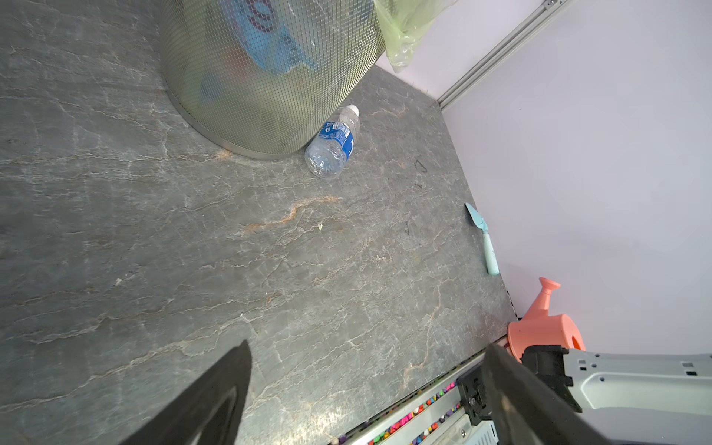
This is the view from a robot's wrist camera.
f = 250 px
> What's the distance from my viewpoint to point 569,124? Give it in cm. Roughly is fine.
66
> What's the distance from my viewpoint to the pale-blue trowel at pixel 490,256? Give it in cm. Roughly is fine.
65
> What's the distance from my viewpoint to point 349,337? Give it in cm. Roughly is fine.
35
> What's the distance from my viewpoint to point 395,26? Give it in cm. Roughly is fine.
22
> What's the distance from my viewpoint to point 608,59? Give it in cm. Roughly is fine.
61
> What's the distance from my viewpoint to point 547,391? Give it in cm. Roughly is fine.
7
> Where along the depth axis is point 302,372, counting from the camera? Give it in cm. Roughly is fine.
30
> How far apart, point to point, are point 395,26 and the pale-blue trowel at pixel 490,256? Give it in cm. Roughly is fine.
59
